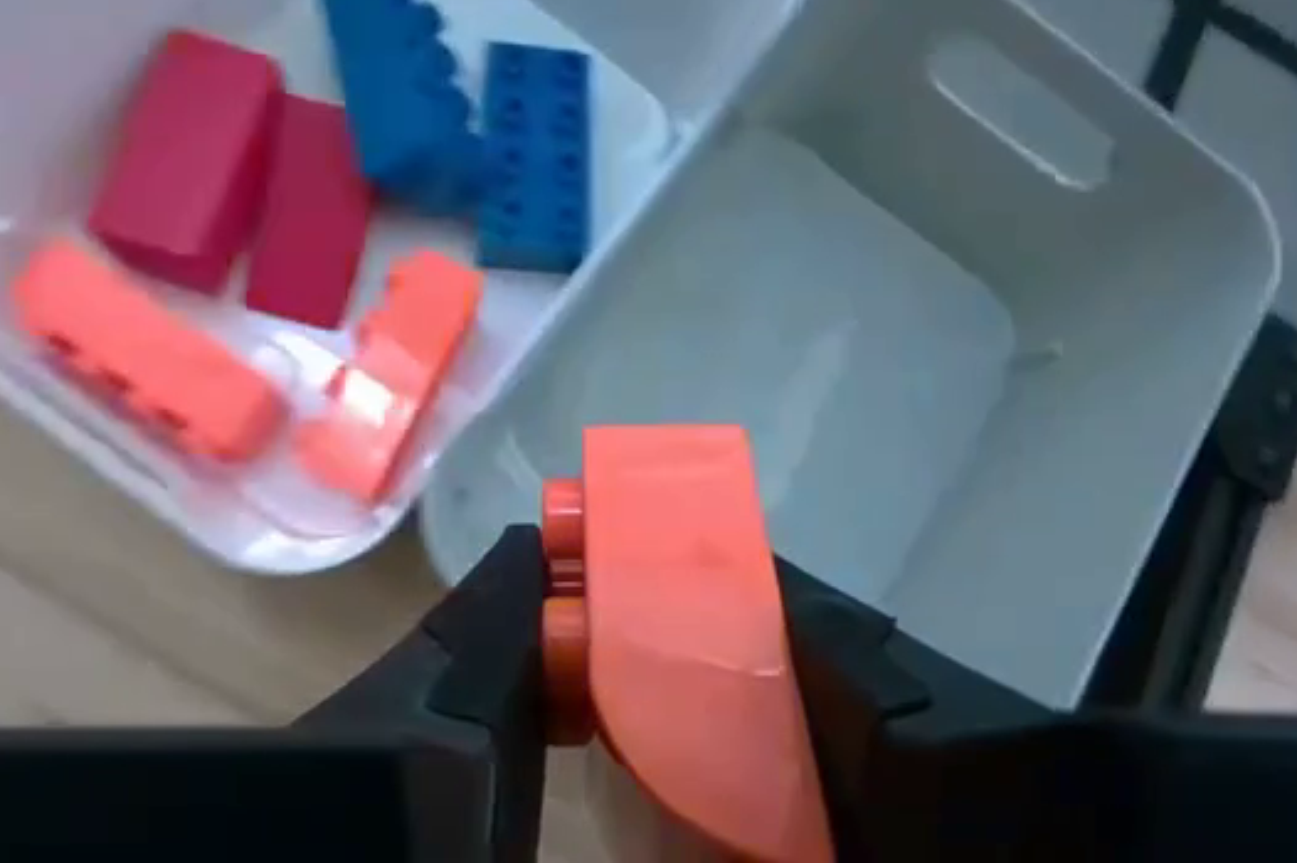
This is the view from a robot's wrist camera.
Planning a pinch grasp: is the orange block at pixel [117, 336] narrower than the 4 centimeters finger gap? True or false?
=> true
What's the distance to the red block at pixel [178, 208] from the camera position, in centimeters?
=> 20.4
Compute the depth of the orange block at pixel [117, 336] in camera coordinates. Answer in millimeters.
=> 193
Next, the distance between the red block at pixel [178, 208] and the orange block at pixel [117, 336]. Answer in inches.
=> 1.4
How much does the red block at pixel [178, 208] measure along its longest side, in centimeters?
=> 6.4
